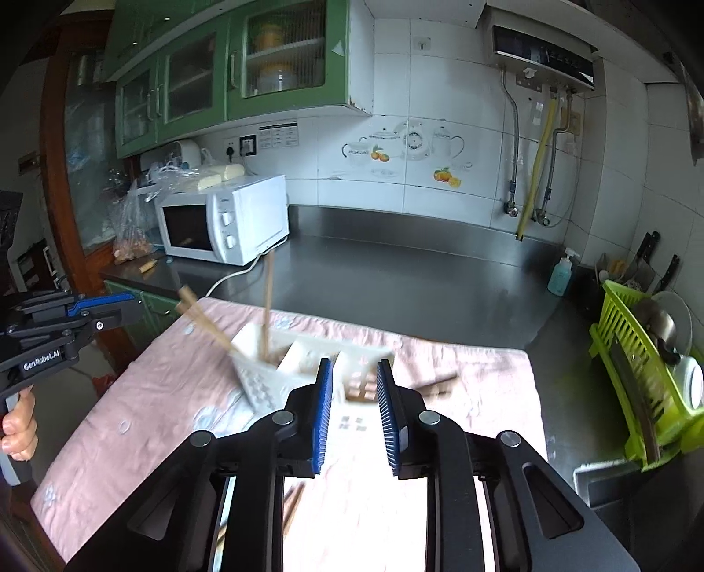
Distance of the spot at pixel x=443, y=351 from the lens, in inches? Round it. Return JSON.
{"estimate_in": 20}
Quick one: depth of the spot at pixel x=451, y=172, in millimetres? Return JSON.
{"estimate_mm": 822}
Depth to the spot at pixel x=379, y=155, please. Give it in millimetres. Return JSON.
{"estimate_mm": 858}
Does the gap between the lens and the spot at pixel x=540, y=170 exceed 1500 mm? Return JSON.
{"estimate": false}
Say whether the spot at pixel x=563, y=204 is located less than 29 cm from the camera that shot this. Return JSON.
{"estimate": false}
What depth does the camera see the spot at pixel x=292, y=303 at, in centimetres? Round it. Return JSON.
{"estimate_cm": 65}
